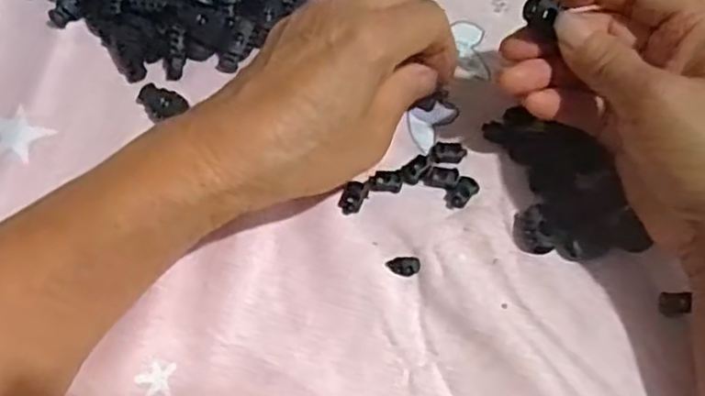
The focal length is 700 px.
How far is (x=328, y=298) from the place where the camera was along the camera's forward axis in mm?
320

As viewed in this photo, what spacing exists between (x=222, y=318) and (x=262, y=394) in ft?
0.129

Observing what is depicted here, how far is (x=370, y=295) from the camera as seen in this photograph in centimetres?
32.0

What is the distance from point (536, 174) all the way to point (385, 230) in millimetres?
79

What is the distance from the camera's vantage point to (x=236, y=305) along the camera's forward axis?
1.041 feet

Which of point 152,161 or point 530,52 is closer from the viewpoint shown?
point 152,161

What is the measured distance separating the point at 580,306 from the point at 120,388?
20.7cm

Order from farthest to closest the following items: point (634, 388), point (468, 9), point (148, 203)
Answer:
1. point (468, 9)
2. point (634, 388)
3. point (148, 203)

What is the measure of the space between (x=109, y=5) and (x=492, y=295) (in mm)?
250

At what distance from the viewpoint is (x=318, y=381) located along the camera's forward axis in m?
0.302

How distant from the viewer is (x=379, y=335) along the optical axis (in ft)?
1.023

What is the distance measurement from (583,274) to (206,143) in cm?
18.1

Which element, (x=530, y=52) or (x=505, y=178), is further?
(x=505, y=178)

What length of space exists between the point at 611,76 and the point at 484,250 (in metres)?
0.097

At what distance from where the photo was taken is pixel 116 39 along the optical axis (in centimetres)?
37.1

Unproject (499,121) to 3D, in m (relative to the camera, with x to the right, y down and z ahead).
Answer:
(0.075, -0.039, 0.354)

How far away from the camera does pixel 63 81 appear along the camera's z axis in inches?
14.56

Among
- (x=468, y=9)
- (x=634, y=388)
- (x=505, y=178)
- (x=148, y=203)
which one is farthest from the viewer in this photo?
(x=468, y=9)

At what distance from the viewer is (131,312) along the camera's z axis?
315mm

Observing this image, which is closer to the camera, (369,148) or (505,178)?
(369,148)

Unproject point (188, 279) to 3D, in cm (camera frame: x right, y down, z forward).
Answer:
(-7.5, 3.7, 32.2)

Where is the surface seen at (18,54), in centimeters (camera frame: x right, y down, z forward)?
(-18.0, -7.7, 37.6)

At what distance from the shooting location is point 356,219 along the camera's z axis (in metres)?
0.336
